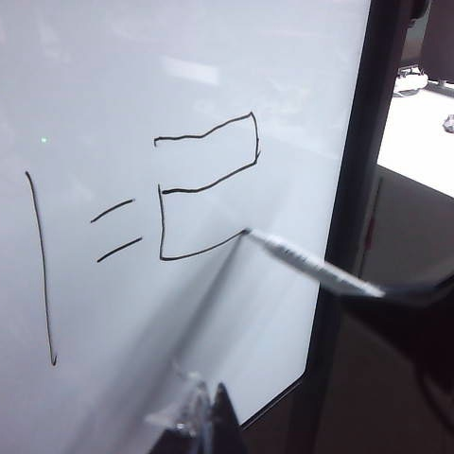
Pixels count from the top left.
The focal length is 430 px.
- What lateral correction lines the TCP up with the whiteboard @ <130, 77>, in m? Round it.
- 0.05 metres to the left
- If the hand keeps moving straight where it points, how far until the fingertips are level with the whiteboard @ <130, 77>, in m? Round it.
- 0.16 metres
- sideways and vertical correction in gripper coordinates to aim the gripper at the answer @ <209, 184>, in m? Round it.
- 0.02 metres to the left, 0.04 metres down
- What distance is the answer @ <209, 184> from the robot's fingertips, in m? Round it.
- 0.21 metres
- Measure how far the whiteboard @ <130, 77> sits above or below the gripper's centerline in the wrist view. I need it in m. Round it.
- 0.04 metres up
